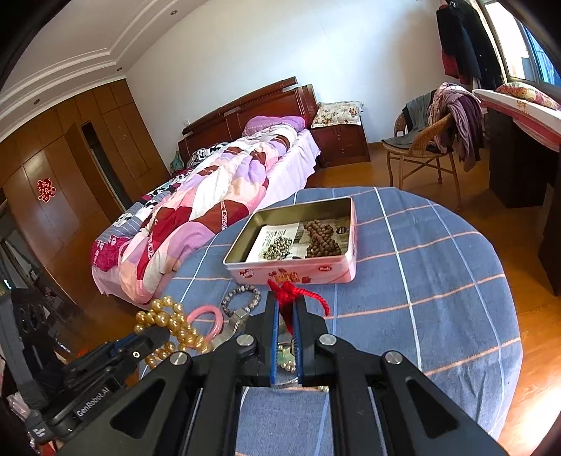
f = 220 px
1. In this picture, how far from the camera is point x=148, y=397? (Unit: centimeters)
It's about 4.3 cm away.
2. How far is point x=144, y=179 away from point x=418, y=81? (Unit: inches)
Around 155.3 in.
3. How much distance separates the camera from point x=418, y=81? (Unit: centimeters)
Around 144.7 cm.
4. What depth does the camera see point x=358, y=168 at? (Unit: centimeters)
Point x=358, y=168 sits about 191.0 cm away.
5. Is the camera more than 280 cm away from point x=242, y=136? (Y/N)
N
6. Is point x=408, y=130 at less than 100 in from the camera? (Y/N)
Y
